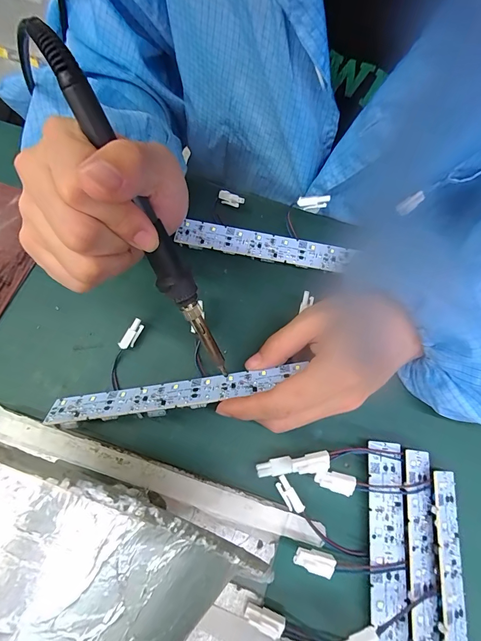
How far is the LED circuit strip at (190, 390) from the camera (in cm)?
24.0
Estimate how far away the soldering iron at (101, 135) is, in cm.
18.6
